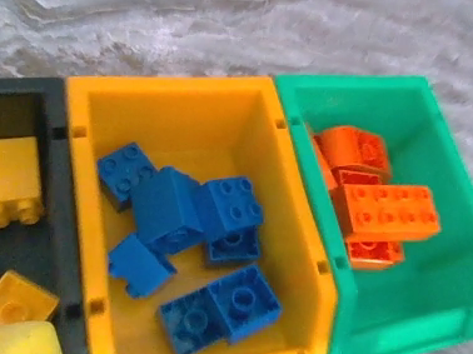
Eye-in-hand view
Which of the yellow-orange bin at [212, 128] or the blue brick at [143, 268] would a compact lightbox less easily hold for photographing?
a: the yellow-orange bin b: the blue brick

a: the yellow-orange bin

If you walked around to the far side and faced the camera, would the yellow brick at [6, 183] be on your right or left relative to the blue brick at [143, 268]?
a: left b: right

b: right

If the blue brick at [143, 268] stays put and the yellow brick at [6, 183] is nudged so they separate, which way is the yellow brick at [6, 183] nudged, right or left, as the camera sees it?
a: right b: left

b: left

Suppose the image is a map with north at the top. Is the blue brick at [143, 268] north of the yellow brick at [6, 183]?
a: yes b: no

b: no

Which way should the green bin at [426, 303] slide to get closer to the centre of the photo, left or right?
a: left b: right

a: left

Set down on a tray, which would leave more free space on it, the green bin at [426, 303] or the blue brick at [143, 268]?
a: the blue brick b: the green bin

a: the blue brick

